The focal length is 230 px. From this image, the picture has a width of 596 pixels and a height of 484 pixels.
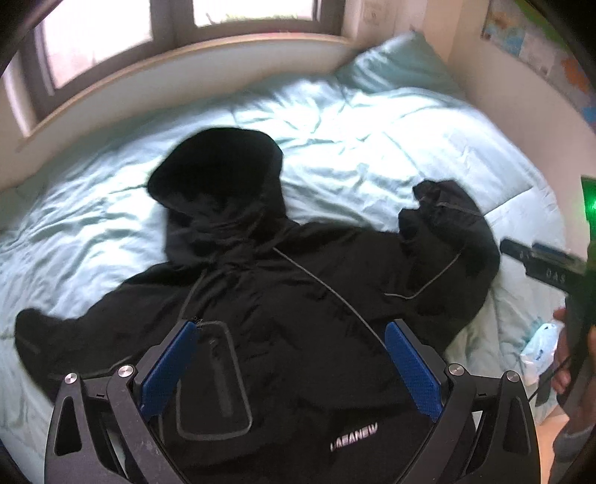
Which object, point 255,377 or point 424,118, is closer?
point 255,377

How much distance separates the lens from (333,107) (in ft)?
1.975

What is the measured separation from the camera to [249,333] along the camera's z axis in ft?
1.007

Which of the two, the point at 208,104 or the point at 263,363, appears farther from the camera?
the point at 208,104

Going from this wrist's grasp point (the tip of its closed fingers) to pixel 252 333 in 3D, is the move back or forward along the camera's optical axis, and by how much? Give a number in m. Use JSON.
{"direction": "forward", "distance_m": 0.177}

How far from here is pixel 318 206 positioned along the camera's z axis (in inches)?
17.67

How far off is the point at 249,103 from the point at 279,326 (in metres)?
0.625

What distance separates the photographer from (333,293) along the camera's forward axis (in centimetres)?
34.3

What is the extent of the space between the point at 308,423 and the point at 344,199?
1.333 feet

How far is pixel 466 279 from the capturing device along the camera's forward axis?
298mm

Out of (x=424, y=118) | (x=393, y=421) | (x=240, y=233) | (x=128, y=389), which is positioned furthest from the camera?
(x=424, y=118)

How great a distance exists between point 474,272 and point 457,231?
0.078 metres

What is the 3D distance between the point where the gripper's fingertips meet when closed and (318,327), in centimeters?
20.4

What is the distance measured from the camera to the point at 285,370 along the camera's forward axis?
0.282 meters

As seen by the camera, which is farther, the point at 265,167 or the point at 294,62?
the point at 294,62

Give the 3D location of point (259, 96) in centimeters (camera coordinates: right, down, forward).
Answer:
(-10.5, -48.3, 59.1)

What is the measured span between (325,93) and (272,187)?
459mm

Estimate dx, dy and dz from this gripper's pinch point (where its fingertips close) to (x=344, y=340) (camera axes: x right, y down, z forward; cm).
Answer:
(7.3, 9.0, 17.3)

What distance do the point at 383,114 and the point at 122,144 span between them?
0.777m

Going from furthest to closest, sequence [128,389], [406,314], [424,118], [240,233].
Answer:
[424,118] > [240,233] > [406,314] > [128,389]

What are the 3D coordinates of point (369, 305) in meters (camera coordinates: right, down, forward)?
(0.116, 0.081, 0.329)

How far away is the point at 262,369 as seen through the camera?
0.282 metres

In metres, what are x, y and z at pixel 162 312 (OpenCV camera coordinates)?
(-0.201, 0.094, 0.303)

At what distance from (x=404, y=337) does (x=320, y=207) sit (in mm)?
378

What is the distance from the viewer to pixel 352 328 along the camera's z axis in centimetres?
31.3

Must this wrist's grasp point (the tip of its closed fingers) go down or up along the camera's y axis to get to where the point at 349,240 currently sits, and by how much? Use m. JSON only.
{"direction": "up", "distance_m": 0.055}

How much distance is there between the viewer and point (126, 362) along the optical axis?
251 mm
